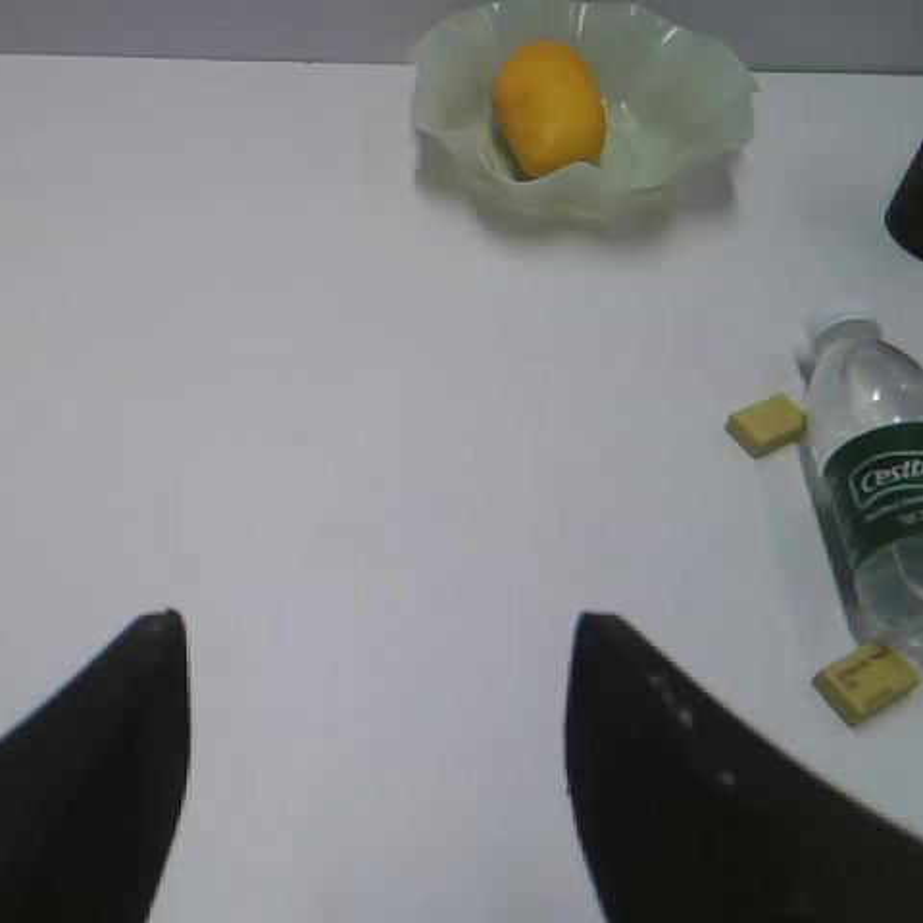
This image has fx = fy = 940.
Give the depth of the yellow mango relative to the camera.
1) 28.5 cm
2) 56.3 cm
3) 111.0 cm
4) 218.8 cm
Answer: 2) 56.3 cm
Please give distance of the yellow mango @ x=543, y=95 from the bottle @ x=885, y=431.
1) 62.1 cm
2) 41.9 cm
3) 28.3 cm
Answer: 3) 28.3 cm
Edge to edge, how wide is the yellow mango?
1) 19.3 cm
2) 6.1 cm
3) 3.4 cm
4) 10.9 cm
Answer: 2) 6.1 cm
